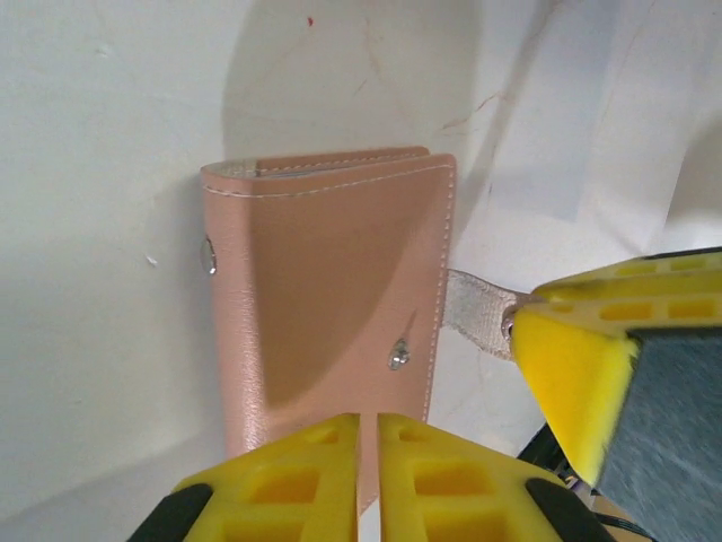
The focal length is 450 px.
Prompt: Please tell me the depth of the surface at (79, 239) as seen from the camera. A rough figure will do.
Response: approx. 74 millimeters

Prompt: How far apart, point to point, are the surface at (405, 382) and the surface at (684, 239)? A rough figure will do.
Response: approx. 565 millimeters

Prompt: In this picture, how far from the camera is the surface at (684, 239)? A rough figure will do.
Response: approx. 542 millimeters

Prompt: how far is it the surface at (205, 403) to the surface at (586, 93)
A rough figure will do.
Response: approx. 224 millimeters

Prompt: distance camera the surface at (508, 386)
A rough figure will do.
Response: approx. 253 millimeters

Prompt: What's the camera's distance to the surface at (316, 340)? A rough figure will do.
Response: approx. 98 millimeters

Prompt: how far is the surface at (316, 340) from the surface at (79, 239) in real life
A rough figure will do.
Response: approx. 49 millimeters

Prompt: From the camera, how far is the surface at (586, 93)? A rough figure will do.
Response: approx. 220 millimeters

